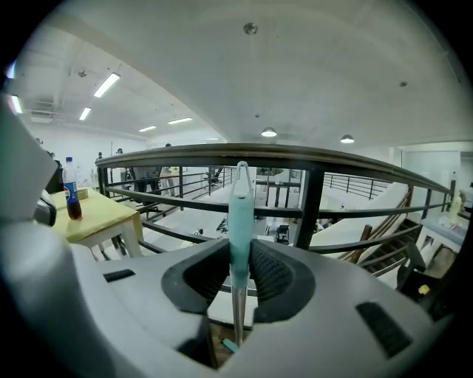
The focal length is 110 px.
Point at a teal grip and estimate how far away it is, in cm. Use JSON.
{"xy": [240, 202], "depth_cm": 9.4}
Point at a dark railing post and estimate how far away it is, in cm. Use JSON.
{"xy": [314, 177], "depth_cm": 34.4}
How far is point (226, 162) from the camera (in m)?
0.383
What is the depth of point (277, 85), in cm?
237.6
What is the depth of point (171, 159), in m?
0.416
